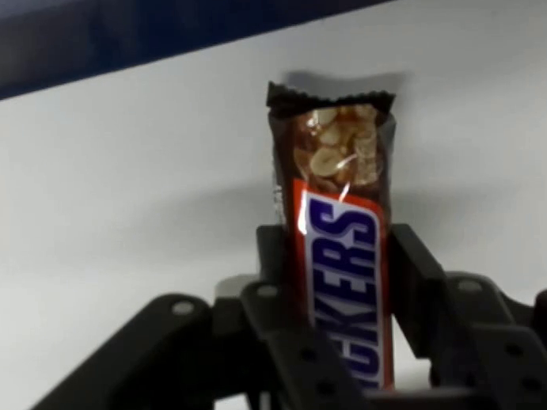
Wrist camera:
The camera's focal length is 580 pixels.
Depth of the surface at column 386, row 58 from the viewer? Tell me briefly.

0.169m or so.

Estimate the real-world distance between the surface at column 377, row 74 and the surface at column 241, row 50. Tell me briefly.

About 0.042m, straight-line.

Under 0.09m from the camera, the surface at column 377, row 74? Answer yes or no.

No

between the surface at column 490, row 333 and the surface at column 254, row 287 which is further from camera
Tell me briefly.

The surface at column 254, row 287 is the farther one.

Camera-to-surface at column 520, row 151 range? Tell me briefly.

I'd say 0.209m.

